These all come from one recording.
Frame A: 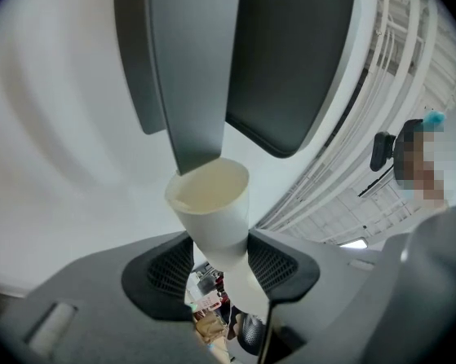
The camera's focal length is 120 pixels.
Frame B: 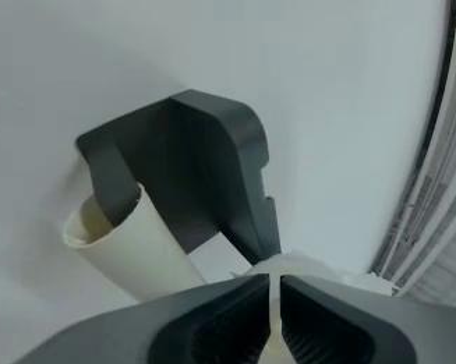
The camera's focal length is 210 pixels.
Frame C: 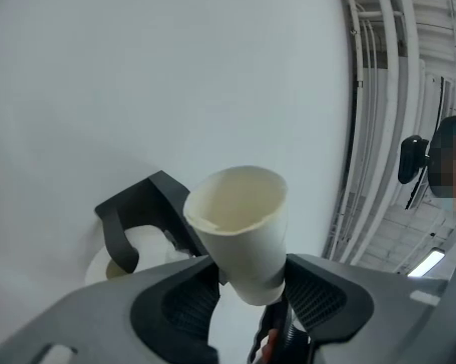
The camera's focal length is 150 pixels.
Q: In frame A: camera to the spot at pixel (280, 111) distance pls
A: The estimated depth of the spot at pixel (280, 111) from the camera is 7.2 cm.
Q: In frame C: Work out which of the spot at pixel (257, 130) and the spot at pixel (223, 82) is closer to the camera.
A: In the comparison between the spot at pixel (257, 130) and the spot at pixel (223, 82), the closer to the camera is the spot at pixel (223, 82).
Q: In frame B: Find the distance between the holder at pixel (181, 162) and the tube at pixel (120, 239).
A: The direct distance between the holder at pixel (181, 162) and the tube at pixel (120, 239) works out to 11.7 cm.
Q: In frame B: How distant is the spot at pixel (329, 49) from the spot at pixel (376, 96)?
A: The 3D distance between the spot at pixel (376, 96) and the spot at pixel (329, 49) comes to 25.5 cm.
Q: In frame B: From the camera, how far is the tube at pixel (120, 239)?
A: The tube at pixel (120, 239) sits 9.2 cm from the camera.
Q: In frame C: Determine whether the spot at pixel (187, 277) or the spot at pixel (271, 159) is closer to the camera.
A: Out of the spot at pixel (187, 277) and the spot at pixel (271, 159), closest to the camera is the spot at pixel (187, 277).
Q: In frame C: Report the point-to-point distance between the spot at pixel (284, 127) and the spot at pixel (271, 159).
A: The distance from the spot at pixel (284, 127) to the spot at pixel (271, 159) is 10.3 cm.
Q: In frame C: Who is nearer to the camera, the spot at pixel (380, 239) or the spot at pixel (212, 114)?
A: Of the spot at pixel (380, 239) and the spot at pixel (212, 114), the one in front from the camera's view is the spot at pixel (212, 114).
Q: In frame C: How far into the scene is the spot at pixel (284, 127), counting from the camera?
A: From the look of it, the spot at pixel (284, 127) is 38.7 cm from the camera.
